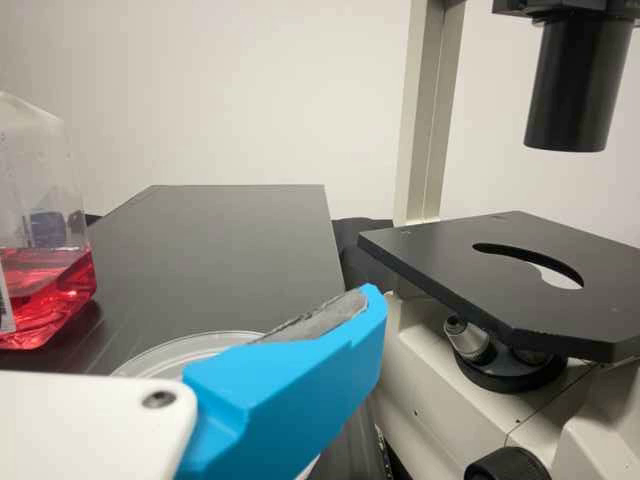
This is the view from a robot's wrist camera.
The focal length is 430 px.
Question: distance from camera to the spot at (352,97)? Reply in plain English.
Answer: The range from the camera to the spot at (352,97) is 97.5 centimeters.

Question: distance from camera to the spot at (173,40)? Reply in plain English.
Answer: The range from the camera to the spot at (173,40) is 95.2 centimeters.

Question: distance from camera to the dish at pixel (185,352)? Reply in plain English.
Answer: The range from the camera to the dish at pixel (185,352) is 22.0 centimeters.

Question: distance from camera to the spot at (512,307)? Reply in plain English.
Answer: The range from the camera to the spot at (512,307) is 24.0 centimeters.

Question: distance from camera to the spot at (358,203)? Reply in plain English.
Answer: The range from the camera to the spot at (358,203) is 105.6 centimeters.

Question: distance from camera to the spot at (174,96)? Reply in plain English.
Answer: The range from the camera to the spot at (174,96) is 99.0 centimeters.

